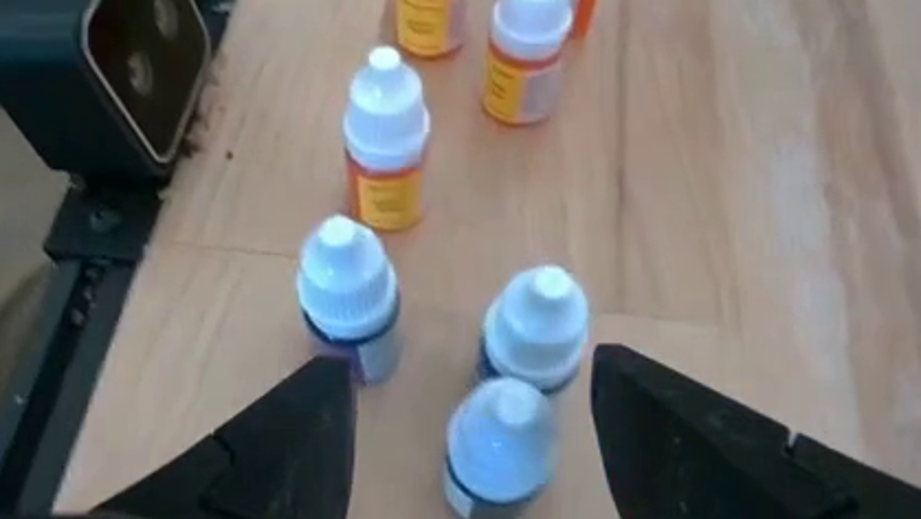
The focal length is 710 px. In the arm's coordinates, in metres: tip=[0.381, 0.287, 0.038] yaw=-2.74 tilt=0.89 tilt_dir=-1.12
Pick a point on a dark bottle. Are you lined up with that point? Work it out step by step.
Dark bottle: pixel (500, 445)
Going straight down, the gripper lands at: (476, 373)
Error right in the image ≈ 0.002 m
Error up in the image ≈ -0.010 m
Image right, in the arm's axes = (cos(yaw), sin(yaw)) = (cos(-2.74), sin(-2.74)) = (-0.920, -0.391)
Image up, in the arm's axes = (-sin(yaw), cos(yaw)) = (0.391, -0.920)
Move = error right × image right + error up × image up = 0.002 × (-0.920, -0.391) + (-0.010) × (0.391, -0.920) = (-0.006, 0.008) m
Target = tip + move = (0.381, 0.287) + (-0.006, 0.008) = (0.375, 0.295) m
Distance to move = √((-0.006)² + 0.008²) = 0.010 m
Lined up (within 0.02 m)? 0.010 < 0.02, so yes
